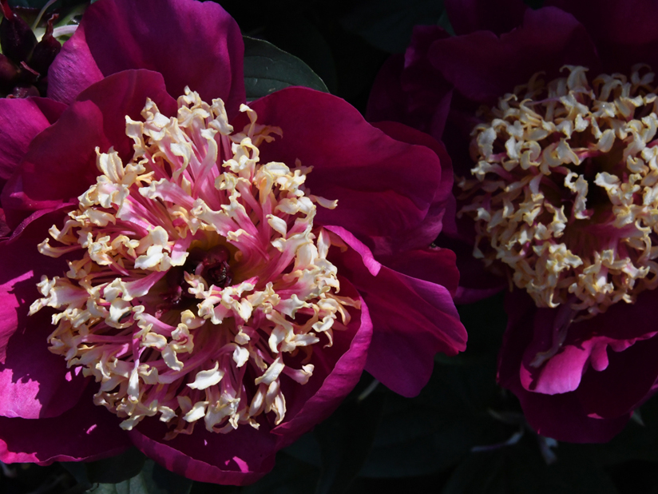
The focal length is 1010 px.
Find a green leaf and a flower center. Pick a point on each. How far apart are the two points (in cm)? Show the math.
Green leaf: at (275, 70), depth: about 28.8 cm
Flower center: at (195, 276), depth: about 27.4 cm
Gap in the image plane: about 6.2 cm
Depth gap = 28.8 - 27.4 = 1.4 cm
Distance = sqrt(gap in the image plane^2 + depth gap^2) = sqrt(6.2^2 + 1.4^2) = 6.4 cm
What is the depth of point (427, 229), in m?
0.262
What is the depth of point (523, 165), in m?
0.281
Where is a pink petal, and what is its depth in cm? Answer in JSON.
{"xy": [8, 329], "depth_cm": 25.9}
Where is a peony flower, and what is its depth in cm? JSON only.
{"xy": [170, 252], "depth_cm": 26.2}
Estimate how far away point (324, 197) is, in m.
0.268
